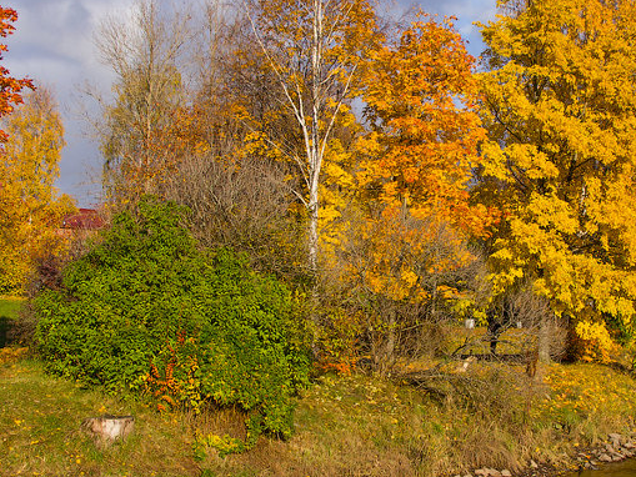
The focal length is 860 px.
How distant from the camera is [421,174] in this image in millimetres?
22783

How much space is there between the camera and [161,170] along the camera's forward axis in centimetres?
2835

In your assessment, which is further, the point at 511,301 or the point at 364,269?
the point at 511,301

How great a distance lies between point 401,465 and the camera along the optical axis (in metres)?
18.1

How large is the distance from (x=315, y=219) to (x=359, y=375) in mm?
4056

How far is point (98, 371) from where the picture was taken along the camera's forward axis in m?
17.9

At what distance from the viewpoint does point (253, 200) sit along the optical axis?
2077cm

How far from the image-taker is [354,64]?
2365cm

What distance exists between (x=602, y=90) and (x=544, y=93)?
1.80 meters

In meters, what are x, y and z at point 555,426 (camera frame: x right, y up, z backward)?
(6.42, -5.08, -22.70)

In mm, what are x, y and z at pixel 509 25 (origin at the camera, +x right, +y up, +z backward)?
(5746, 6410, -25331)

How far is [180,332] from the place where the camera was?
17533 mm

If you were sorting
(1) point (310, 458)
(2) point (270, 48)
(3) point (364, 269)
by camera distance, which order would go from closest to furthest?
1. (1) point (310, 458)
2. (3) point (364, 269)
3. (2) point (270, 48)

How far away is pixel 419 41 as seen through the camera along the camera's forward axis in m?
23.2

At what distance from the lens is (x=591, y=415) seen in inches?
941

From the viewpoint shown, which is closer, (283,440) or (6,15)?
(283,440)

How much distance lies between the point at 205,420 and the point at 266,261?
432 centimetres

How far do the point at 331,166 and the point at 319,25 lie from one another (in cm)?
381

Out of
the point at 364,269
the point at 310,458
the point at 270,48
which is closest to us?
the point at 310,458

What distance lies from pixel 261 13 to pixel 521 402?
12.6 m

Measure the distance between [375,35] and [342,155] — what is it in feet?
11.1

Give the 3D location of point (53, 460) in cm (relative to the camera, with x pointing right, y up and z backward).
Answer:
(-445, -380, -1570)

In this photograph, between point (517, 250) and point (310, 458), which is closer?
point (310, 458)
